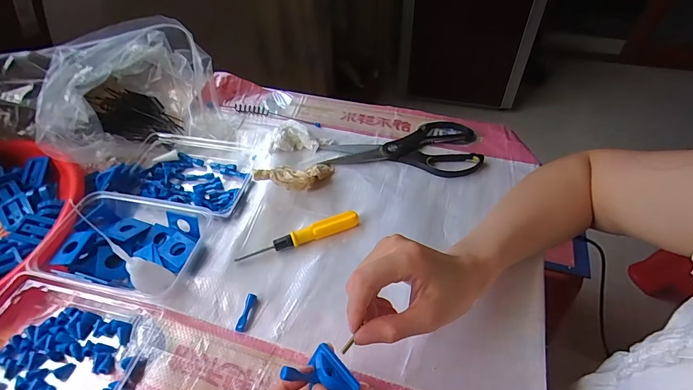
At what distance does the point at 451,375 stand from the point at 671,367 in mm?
157

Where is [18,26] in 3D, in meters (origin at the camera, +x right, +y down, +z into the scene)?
(-0.530, -0.273, 0.602)

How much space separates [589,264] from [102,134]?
85.0 centimetres

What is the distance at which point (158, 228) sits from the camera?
0.440 m

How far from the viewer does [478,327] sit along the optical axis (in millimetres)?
356

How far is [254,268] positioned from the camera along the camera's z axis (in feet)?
1.343

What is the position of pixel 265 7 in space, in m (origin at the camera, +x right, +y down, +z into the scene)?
(-0.307, -0.710, 1.413)

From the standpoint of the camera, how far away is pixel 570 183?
40.2cm

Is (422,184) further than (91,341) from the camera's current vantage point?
Yes

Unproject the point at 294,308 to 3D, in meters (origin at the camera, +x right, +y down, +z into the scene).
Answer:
(-0.053, 0.115, 0.377)

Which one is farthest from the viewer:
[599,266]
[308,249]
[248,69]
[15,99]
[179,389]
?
[248,69]

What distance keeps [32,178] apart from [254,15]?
3.833 feet

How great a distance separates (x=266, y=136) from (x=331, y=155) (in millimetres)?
113

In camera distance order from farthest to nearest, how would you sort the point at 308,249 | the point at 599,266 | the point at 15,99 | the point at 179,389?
the point at 599,266
the point at 15,99
the point at 308,249
the point at 179,389

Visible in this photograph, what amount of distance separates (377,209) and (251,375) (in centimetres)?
22.5

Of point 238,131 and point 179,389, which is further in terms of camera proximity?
point 238,131

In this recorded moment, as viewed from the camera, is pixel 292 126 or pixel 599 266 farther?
pixel 599 266

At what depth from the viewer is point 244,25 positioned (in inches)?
58.97

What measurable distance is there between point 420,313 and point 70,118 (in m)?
0.518

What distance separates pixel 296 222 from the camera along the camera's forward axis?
1.486 ft

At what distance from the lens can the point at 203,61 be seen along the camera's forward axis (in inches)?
23.30

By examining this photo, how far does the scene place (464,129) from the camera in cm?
55.1

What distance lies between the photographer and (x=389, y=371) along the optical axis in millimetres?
331
